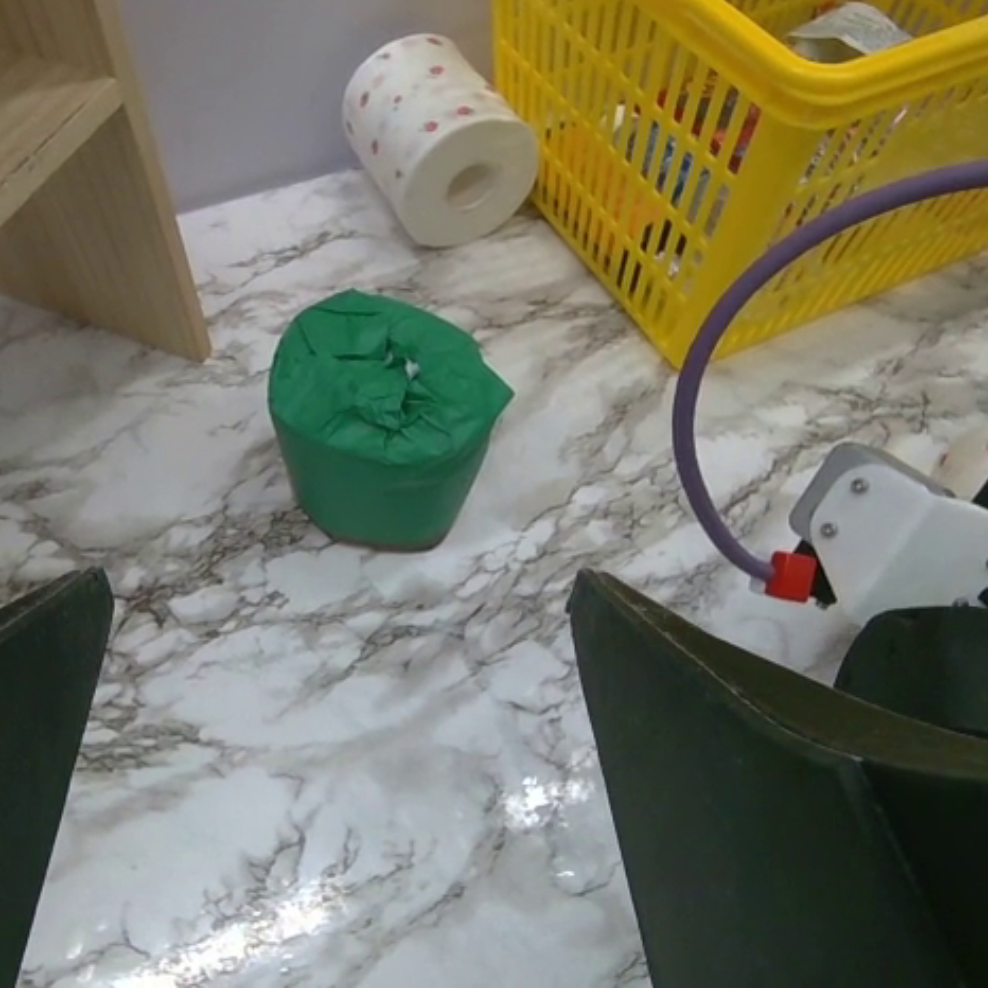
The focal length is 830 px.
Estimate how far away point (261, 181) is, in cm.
68.3
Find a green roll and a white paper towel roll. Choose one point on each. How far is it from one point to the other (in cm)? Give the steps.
Green roll: at (389, 403), depth ≈ 40.0 cm
White paper towel roll: at (435, 134), depth ≈ 55.9 cm
Gap in the image plane ≈ 20.1 cm
Depth gap = 55.9 − 40.0 = 15.9 cm
Total distance = √(gap in the image plane² + depth gap²) = √(20.1² + 15.9²) = 25.6 cm
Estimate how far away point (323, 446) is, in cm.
41.4
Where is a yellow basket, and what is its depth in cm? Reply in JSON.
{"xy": [694, 138], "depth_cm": 44.1}
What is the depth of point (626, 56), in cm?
46.2
